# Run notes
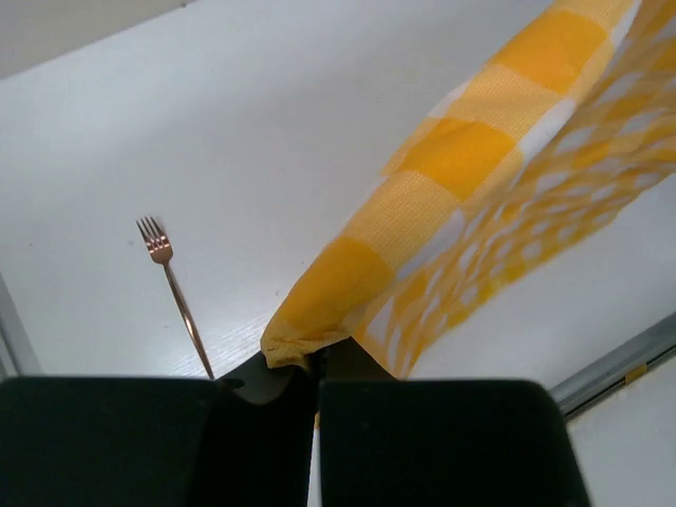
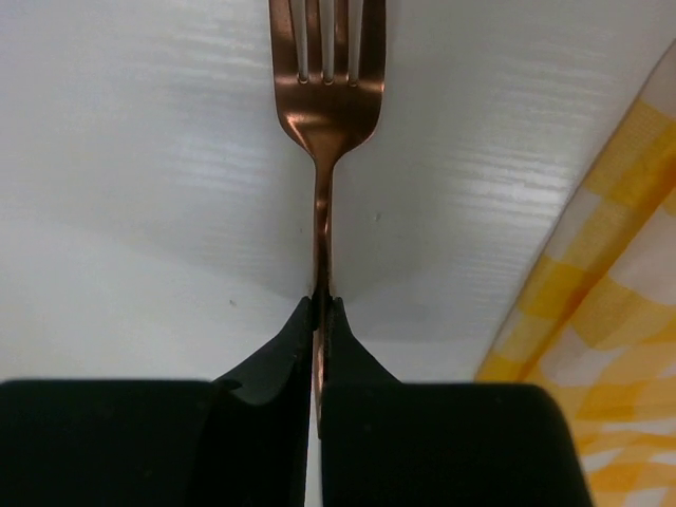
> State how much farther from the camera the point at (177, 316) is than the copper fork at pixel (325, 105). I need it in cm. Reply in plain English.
Around 5.8 cm, I think.
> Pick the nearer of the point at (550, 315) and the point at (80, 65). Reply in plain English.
That's the point at (80, 65).
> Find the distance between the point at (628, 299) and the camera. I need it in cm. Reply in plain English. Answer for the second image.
Around 11.9 cm.
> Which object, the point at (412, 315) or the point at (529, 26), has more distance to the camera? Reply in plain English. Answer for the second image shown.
The point at (412, 315) is further.
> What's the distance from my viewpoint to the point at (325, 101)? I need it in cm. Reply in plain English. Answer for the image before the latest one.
It's roughly 56.8 cm from the lens.
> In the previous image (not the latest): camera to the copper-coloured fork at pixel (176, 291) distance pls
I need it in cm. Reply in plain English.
About 50.8 cm.
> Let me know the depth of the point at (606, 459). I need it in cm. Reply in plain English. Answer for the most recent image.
Around 21.3 cm.
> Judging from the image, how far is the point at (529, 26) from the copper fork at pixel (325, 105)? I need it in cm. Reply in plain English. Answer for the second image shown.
I'd say 5.0 cm.
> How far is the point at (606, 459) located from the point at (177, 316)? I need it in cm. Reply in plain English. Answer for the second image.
Roughly 22.5 cm in a straight line.
